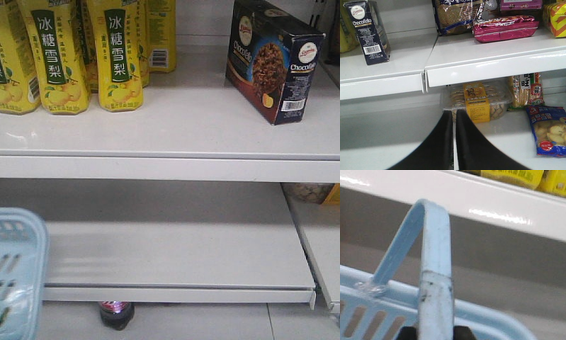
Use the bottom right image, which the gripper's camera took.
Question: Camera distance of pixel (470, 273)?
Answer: roughly 23.8 inches

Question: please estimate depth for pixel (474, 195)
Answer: roughly 10.0 inches

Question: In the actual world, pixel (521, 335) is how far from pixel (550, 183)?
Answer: roughly 5.4 inches

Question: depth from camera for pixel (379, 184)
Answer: roughly 9.1 inches

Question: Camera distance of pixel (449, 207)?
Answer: roughly 9.7 inches

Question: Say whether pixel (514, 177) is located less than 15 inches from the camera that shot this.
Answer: yep

